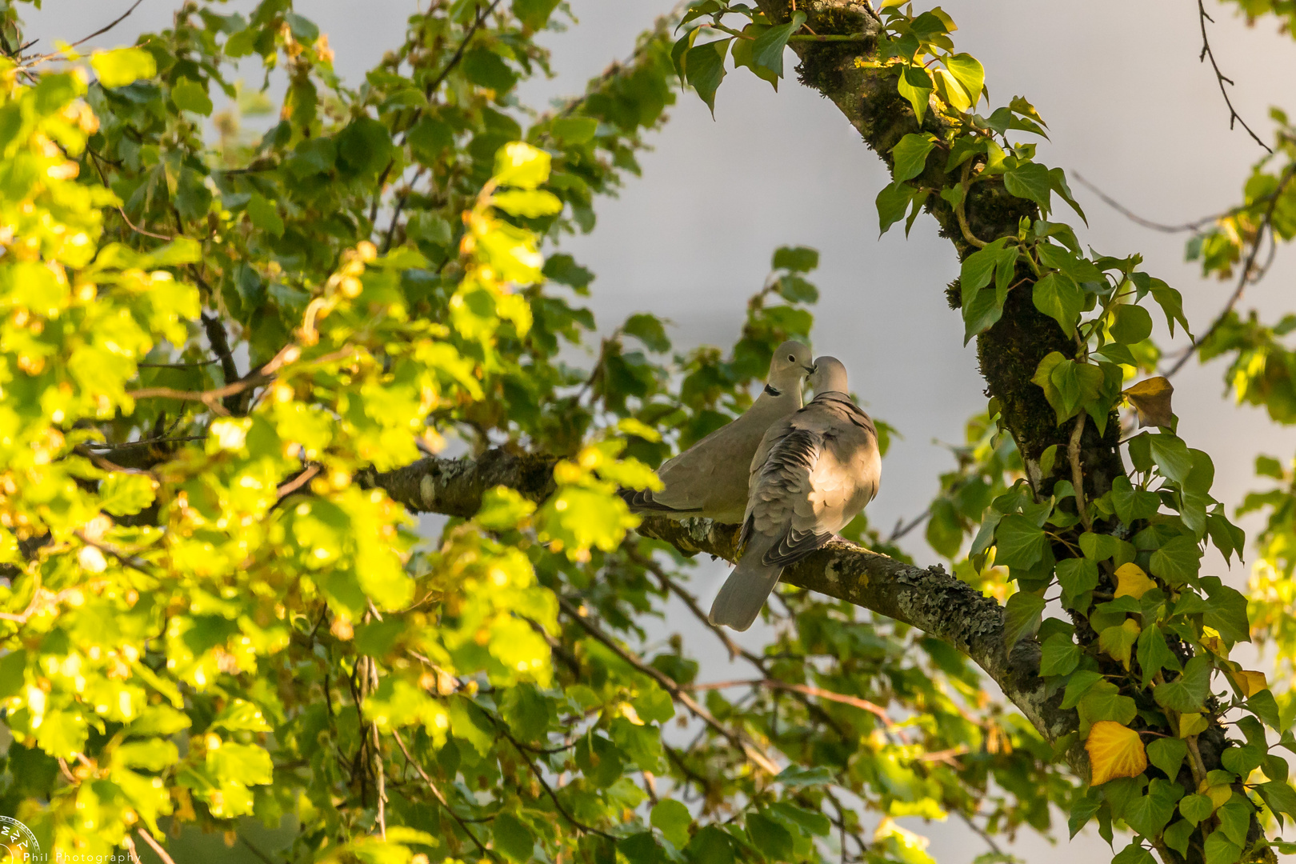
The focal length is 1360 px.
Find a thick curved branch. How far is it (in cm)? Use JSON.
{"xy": [815, 574], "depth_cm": 122.1}
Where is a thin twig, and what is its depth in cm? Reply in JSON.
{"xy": [673, 690], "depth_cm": 138.2}
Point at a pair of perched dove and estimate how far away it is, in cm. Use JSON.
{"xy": [775, 477], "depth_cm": 128.3}
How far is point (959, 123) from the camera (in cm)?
101.7
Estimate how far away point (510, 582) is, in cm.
78.7
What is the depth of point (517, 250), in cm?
83.0
